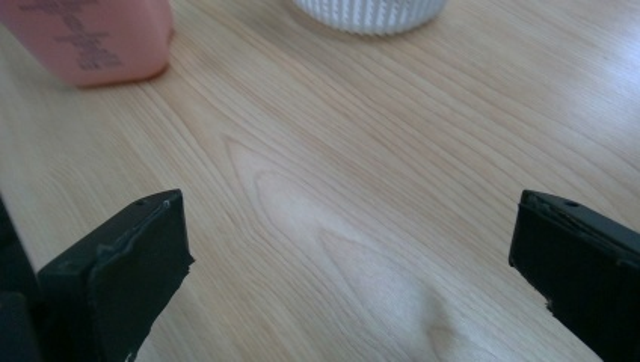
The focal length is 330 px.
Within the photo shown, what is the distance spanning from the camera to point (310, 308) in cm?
12.8

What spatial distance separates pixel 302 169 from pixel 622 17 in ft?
0.79

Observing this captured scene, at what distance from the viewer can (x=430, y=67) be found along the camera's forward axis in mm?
198

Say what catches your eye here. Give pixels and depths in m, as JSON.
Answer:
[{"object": "pink bottle", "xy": [94, 38], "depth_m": 0.168}]

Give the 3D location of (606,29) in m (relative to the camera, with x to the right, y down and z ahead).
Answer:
(0.187, -0.099, 0.213)

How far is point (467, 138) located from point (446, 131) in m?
0.01

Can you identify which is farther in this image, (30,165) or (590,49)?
(590,49)

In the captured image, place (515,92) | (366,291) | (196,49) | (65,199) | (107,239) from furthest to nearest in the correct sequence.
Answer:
(196,49), (515,92), (65,199), (366,291), (107,239)

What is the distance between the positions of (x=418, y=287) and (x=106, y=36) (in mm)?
194

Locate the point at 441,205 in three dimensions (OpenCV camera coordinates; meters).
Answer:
(0.056, 0.012, 0.149)

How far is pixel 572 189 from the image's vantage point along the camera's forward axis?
152 mm

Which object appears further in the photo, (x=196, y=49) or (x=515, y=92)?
(x=196, y=49)

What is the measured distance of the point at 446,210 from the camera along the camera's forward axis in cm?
14.8

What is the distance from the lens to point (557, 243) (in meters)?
0.07

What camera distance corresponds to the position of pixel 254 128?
176mm

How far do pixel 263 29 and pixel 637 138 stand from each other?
224mm

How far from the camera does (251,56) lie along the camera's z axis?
0.683ft

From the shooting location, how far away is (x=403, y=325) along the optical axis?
124mm
